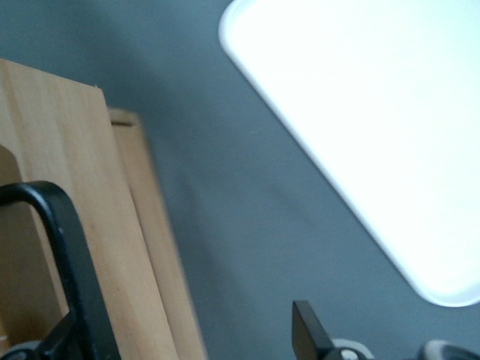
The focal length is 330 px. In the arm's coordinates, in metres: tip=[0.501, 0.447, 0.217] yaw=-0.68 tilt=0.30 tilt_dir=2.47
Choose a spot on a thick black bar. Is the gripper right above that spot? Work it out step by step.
Thick black bar: pixel (49, 200)
Going straight down, the gripper lands at: (265, 213)
Offset right in the picture ≈ -0.036 m
Offset up in the picture ≈ 0.056 m
Picture right, in the arm's axes = (cos(yaw), sin(yaw)) = (cos(-0.68), sin(-0.68)) = (0.778, -0.629)
Picture up, in the arm's axes = (-sin(yaw), cos(yaw)) = (0.629, 0.778)
Move = offset right × picture right + offset up × picture up = -0.036 × (0.778, -0.629) + 0.056 × (0.629, 0.778) = (0.007, 0.066) m
Target = tip + move = (0.501, 0.447) + (0.007, 0.066) = (0.508, 0.513) m
Distance to move = √(0.007² + 0.066²) = 0.066 m
Lined up (within 0.02 m)? 0.066 ≥ 0.02, so no
